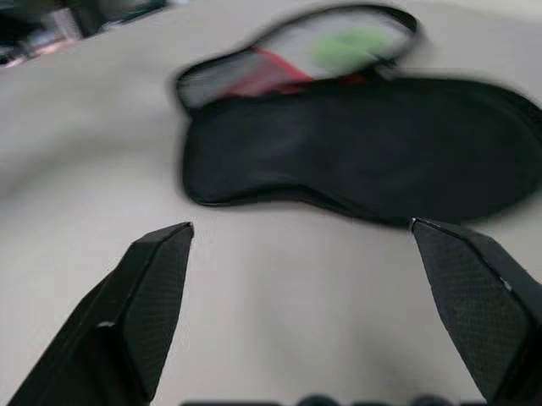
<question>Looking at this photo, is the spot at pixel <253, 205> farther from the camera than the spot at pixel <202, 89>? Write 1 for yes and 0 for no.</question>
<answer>0</answer>
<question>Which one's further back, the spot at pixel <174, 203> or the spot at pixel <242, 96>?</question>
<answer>The spot at pixel <242, 96>.</answer>
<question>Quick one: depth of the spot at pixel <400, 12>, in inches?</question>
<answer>Approx. 14.4 inches.</answer>
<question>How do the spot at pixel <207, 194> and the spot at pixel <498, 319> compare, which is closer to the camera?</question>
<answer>The spot at pixel <498, 319>.</answer>
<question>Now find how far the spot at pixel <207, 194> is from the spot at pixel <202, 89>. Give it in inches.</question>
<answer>Approx. 5.8 inches.</answer>
